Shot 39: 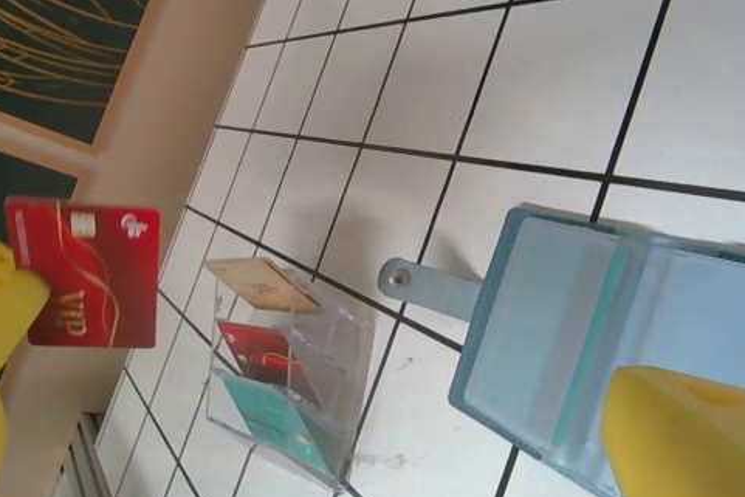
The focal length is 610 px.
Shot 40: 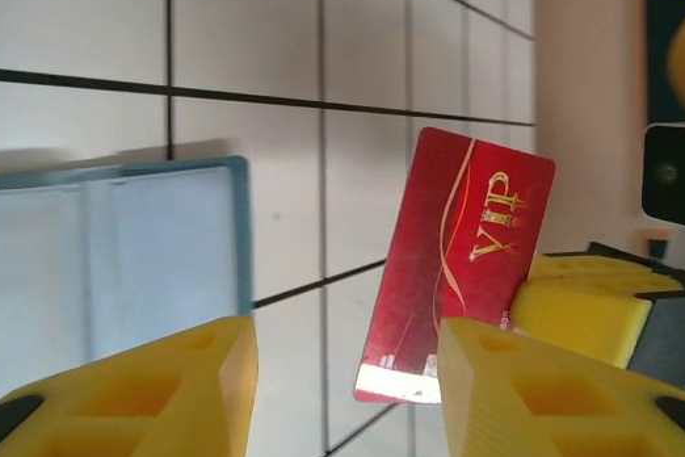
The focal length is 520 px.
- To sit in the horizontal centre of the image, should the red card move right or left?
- Left
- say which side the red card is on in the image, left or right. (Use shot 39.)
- Left
